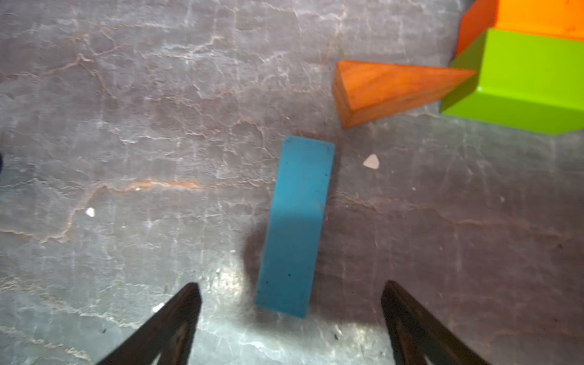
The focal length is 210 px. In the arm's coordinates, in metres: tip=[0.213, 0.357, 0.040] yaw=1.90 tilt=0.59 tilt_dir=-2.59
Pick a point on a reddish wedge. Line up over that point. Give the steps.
Reddish wedge: at (389, 90)
Spot straight below the gripper: (293, 283)
Gap right in the picture ≈ 0.047 m
Gap up in the picture ≈ 0.091 m
Picture right, in the arm's axes = (cos(yaw), sin(yaw)) = (cos(1.90), sin(1.90)) = (-0.323, 0.946)
Picture up, in the arm's axes = (-sin(yaw), cos(yaw)) = (-0.946, -0.323)
Move = gap right × picture right + gap up × picture up = 0.047 × (-0.323, 0.946) + 0.091 × (-0.946, -0.323) = (-0.101, 0.015) m
Goal = tip + move = (0.213, 0.357) + (-0.101, 0.015) = (0.112, 0.372) m
Distance to move = √((-0.101)² + 0.015²) = 0.102 m
Lined up before the move (within 0.02 m)? 0.102 ≥ 0.02, so no
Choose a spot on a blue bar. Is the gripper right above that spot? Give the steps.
Blue bar: at (297, 226)
Spot straight below the gripper: (293, 283)
Gap right in the picture ≈ 0.001 m
Gap up in the picture ≈ 0.028 m
Picture right, in the arm's axes = (cos(yaw), sin(yaw)) = (cos(1.90), sin(1.90)) = (-0.323, 0.946)
Picture up, in the arm's axes = (-sin(yaw), cos(yaw)) = (-0.946, -0.323)
Move = gap right × picture right + gap up × picture up = 0.001 × (-0.323, 0.946) + 0.028 × (-0.946, -0.323) = (-0.027, -0.008) m
Goal = tip + move = (0.213, 0.357) + (-0.027, -0.008) = (0.186, 0.349) m
Distance to move = √((-0.027)² + (-0.008)²) = 0.028 m
Lined up (within 0.02 m)? 0.028 ≥ 0.02, so no
